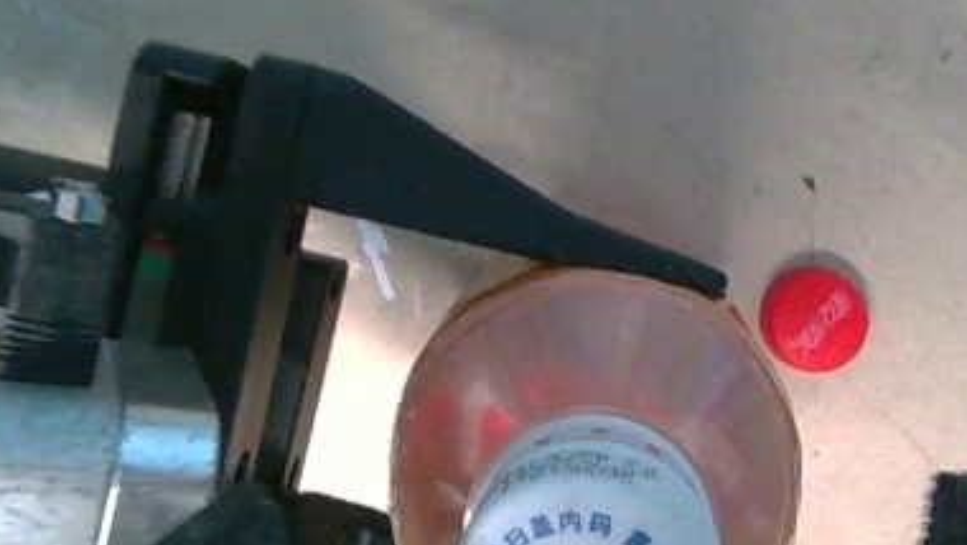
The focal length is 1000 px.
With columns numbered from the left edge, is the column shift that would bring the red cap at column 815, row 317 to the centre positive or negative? negative
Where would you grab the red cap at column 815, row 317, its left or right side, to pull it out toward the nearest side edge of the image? right
